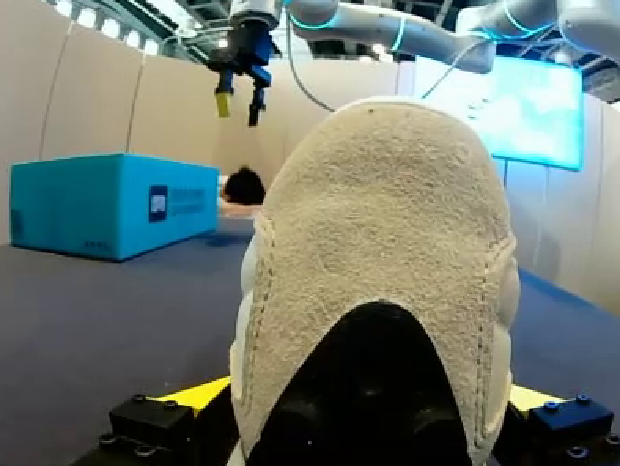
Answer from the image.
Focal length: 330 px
| distance between the beige sneaker at x=375, y=265 and the surface at x=184, y=216 | 589 millimetres |
| distance between the surface at x=123, y=170 and the surface at x=136, y=351 | 288 millimetres |
| distance between the surface at x=367, y=252 and the surface at x=227, y=59 | 565 millimetres |
| distance between the surface at x=110, y=227 and the surface at x=104, y=284 | 116 millimetres |
| more remote of the surface at x=367, y=252 and the surface at x=184, y=216 | the surface at x=184, y=216 |
| depth of the beige sneaker at x=375, y=265 | 53 millimetres |
